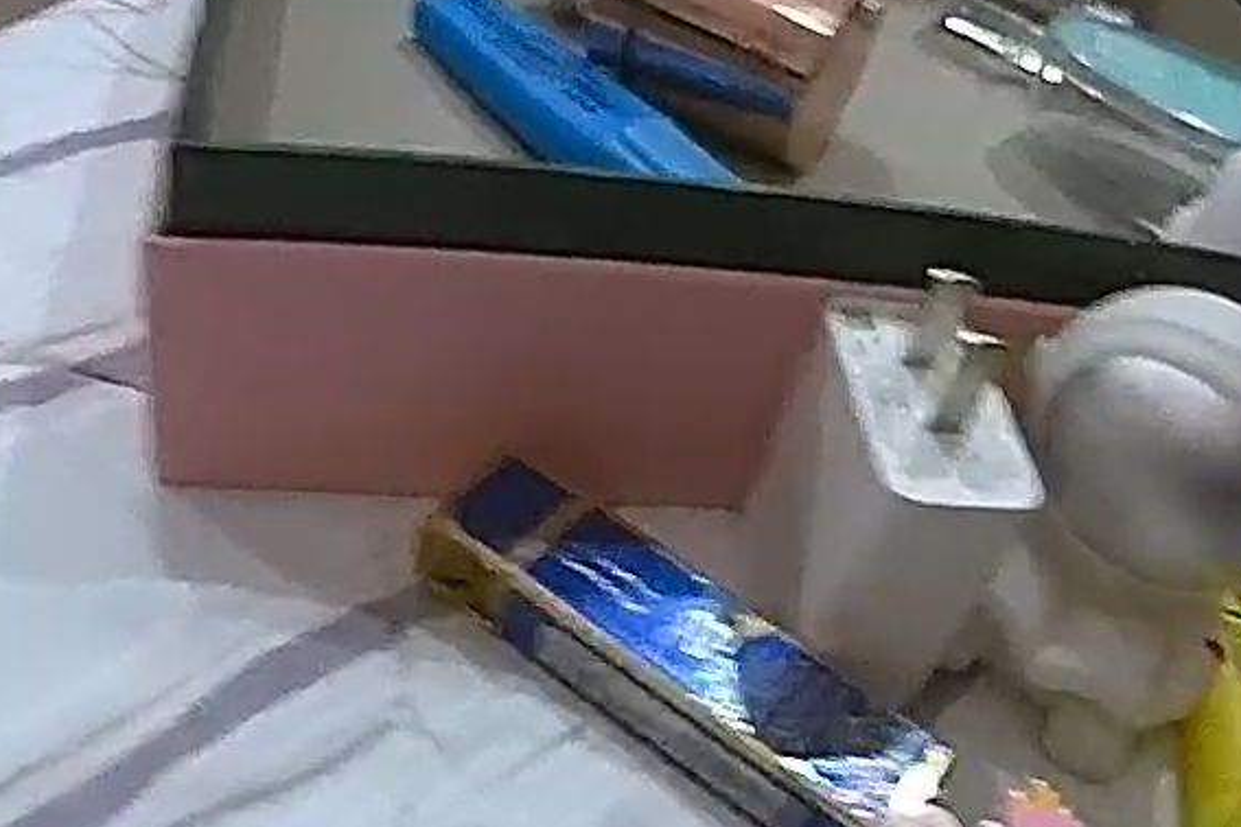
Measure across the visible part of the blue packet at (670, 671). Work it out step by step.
Physical span ≈ 2.3 cm
Edge pixels: (629, 727), (728, 594)
Span in the image = √((728 - 629)² + (727 - 594)²) = 166 px
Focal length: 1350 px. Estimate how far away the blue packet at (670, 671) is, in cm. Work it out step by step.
Distance = focal length · physical span / span in the image = 1350 · 2.3 / 166 = 18.7 cm
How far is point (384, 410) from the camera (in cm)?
19.4
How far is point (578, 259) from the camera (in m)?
0.179
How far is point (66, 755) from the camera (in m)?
0.162
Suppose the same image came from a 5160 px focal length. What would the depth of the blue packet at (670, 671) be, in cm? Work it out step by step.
Distance = focal length · physical span / span in the image = 5160 · 2.3 / 166 = 71.5 cm
